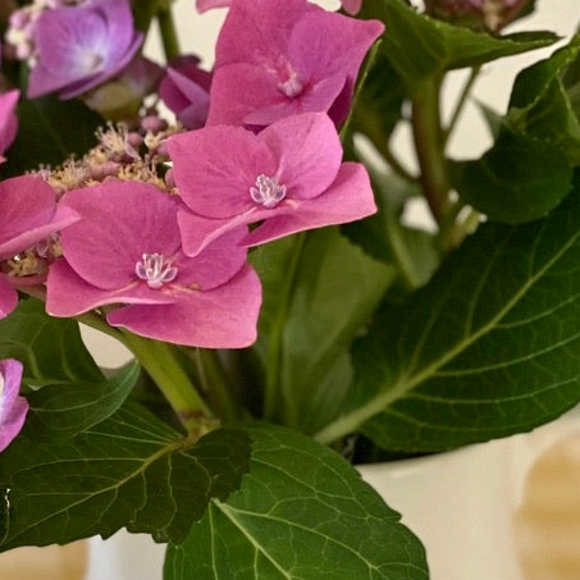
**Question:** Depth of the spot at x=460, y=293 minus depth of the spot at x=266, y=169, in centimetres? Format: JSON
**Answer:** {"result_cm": 8.7}

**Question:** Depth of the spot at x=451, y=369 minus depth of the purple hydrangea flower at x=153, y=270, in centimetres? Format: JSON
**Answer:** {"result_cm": 9.1}

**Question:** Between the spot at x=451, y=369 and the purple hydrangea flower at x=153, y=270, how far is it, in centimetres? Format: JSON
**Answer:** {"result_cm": 12.2}

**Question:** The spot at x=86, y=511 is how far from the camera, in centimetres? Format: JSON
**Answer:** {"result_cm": 52.8}

